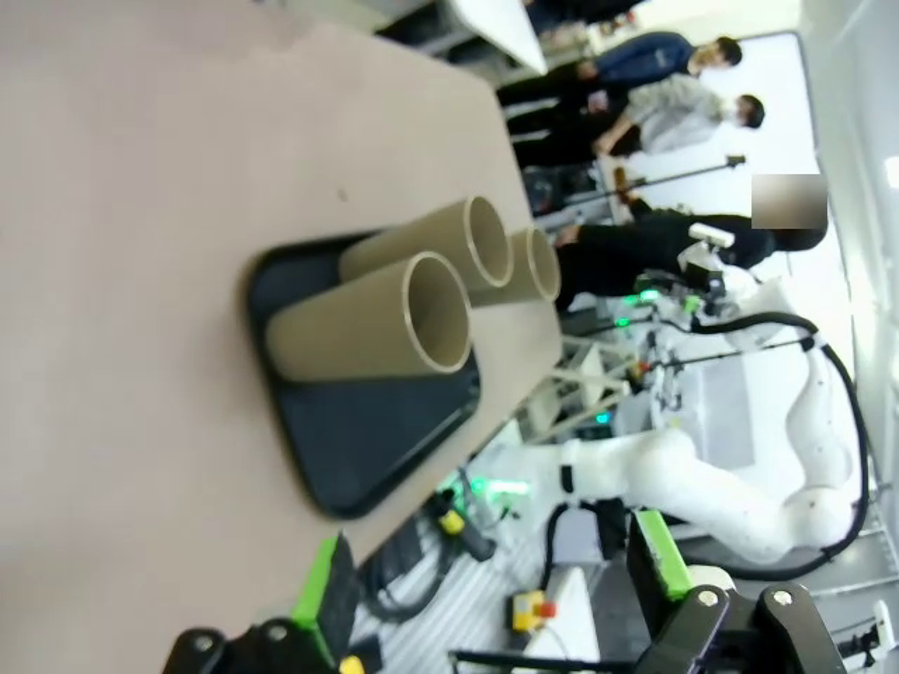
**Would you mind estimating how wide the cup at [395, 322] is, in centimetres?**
Around 7.6 cm, I'd say.

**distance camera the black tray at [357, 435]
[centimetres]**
Close to 49.6 cm.

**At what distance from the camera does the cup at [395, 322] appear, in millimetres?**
Looks like 331 mm.

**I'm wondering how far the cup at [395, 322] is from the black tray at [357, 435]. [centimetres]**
About 20.4 cm.

